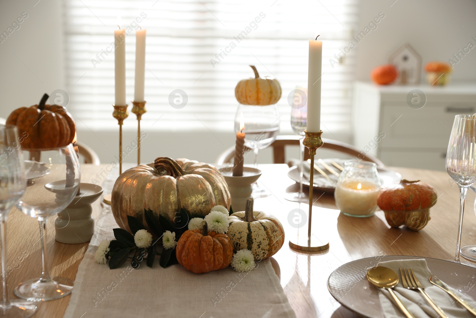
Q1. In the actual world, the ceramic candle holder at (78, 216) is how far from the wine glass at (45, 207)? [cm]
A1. 17.9 cm.

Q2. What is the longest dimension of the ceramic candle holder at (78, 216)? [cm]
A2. 10.7 cm.

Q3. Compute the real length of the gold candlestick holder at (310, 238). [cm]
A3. 19.6 cm.

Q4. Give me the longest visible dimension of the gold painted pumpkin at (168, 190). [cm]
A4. 18.6 cm.

